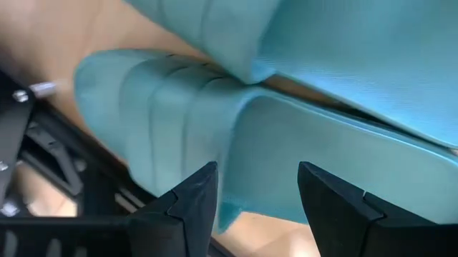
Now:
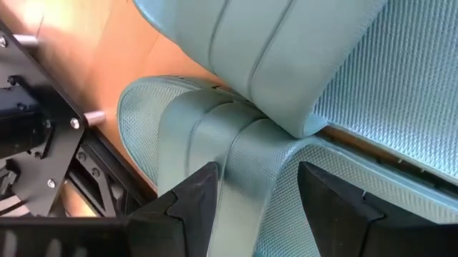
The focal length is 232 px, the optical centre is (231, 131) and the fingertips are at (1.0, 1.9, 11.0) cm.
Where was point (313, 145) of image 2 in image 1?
[263, 96]
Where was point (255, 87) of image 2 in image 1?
[206, 35]
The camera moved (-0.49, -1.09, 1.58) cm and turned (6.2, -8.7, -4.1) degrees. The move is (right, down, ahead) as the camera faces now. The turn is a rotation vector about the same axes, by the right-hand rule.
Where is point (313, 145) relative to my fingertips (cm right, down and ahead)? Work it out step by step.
Match in image 1: (263, 96)
Lens distortion: small
Corrected for the turn = (263, 96) rotated by (-6.2, 8.7, 4.1) degrees = (301, 124)
Parallax in y = 124 - 145 = -21 px
Pixels from centre = 124 - 131 = -7 px
Depth = (focal length * move down - pixels from centre * move ahead) / parallax = (232 * (-1.09) - (-7) * 1.58) / (-21) = (-252.88 - (-11.06)) / (-21) = -241.82 / (-21) = 11.5 cm
Right of the camera = (x - centre x) * depth / focal length = (313 - 231) * 11.5 / 232 = 4.1 cm
Down from the camera = (y - centre y) * depth / focal length = (145 - 131) * 11.5 / 232 = 0.7 cm
From the fingertips = (right, down, depth) - fingertips = (4.1, 0.7, 11.5) - (1.0, 1.9, 11.0) = (3.1, -1.2, 0.5) cm
Between the fingers? maybe
